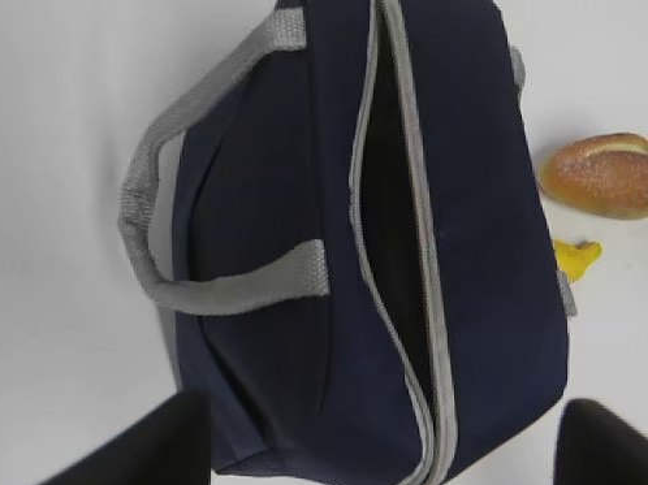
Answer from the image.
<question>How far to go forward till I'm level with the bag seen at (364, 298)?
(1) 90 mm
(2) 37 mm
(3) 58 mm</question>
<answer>1</answer>
